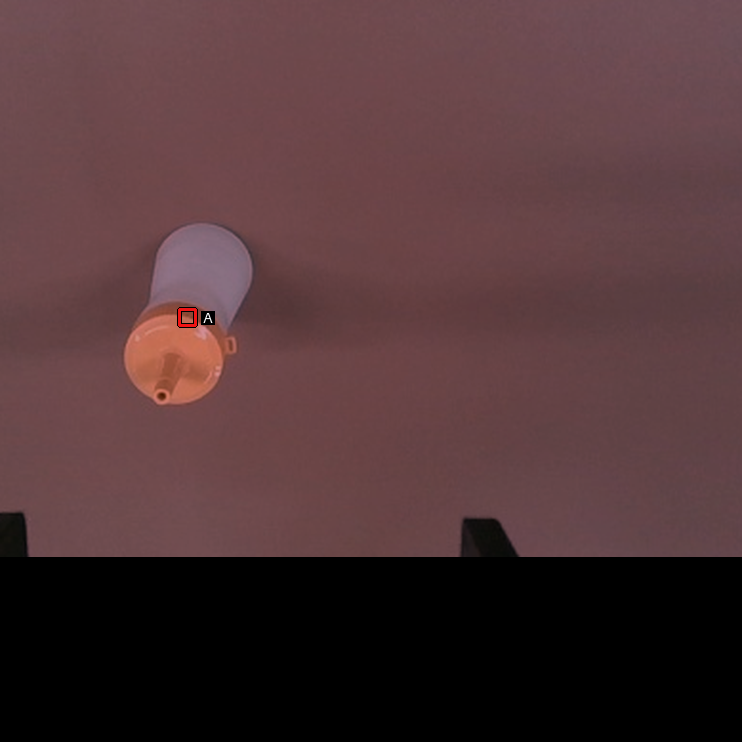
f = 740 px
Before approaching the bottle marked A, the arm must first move 0.05 m to the left and 0.01 m up.
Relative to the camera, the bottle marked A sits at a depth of 0.39 m.
